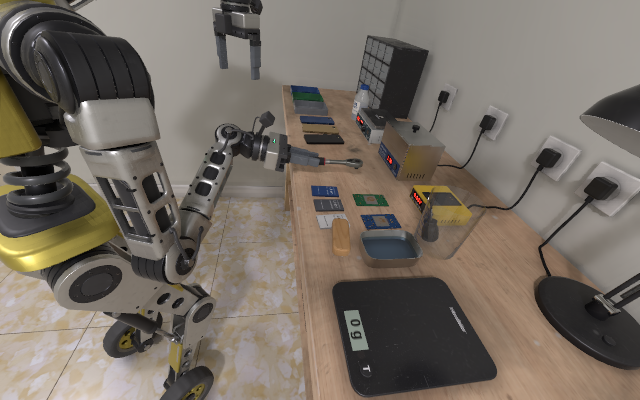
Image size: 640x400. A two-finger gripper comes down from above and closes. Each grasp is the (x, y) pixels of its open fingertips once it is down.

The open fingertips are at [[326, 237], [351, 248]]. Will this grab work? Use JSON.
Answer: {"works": true}

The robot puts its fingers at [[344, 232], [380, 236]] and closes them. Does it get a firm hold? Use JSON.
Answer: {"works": false, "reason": "finger_hits_object"}

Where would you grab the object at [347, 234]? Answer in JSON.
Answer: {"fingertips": [[325, 240], [352, 244]]}

